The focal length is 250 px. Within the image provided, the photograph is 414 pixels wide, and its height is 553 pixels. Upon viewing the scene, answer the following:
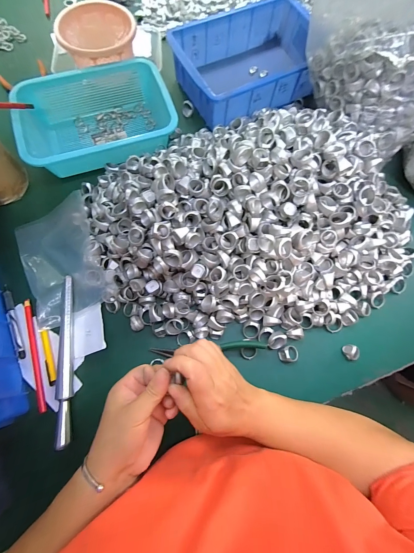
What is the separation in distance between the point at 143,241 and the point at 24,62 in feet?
1.897

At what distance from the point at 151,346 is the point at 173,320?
58 mm

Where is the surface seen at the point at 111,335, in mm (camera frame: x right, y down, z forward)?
(-155, 96, 404)

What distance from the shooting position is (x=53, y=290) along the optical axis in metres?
0.407

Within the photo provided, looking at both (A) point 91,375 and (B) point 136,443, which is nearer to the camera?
(B) point 136,443

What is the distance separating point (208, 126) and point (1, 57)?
49.6cm

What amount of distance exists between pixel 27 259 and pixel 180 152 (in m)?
0.315

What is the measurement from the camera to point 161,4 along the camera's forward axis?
1.988 ft

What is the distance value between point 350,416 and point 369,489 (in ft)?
0.213

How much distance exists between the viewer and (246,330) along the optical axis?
1.298ft

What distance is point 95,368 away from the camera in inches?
15.44

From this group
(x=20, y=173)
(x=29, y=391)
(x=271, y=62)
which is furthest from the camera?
(x=271, y=62)

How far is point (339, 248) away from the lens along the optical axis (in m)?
0.394

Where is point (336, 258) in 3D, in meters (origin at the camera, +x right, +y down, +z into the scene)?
(0.208, -0.029, 0.397)

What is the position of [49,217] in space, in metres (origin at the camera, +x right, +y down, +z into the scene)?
(-0.279, -0.105, 0.440)

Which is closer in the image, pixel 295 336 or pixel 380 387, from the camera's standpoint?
pixel 295 336

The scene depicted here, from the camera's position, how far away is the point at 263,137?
0.378 m

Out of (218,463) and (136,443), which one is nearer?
(136,443)

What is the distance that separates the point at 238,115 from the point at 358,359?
50.3 cm

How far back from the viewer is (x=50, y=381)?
0.363 m

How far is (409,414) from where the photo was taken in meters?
0.998

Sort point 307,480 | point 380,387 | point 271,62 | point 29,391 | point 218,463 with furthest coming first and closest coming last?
point 380,387 > point 271,62 > point 29,391 > point 218,463 > point 307,480

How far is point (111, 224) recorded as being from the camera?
1.305ft
